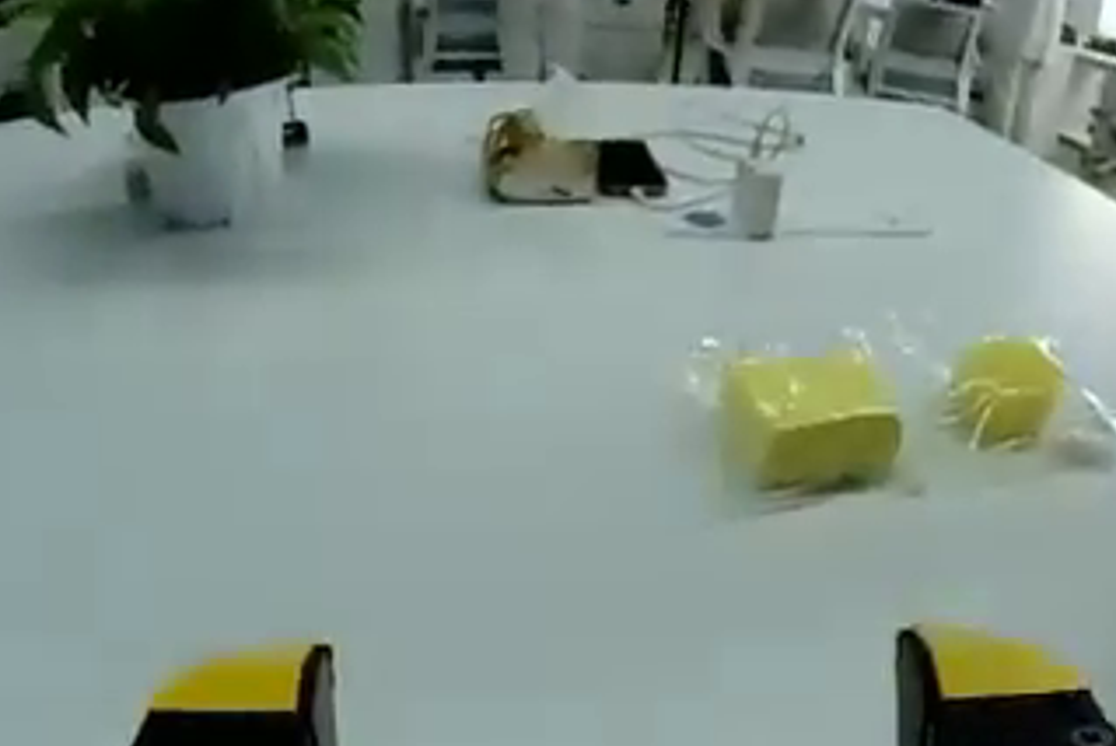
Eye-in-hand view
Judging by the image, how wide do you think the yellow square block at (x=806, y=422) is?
0.098 m.
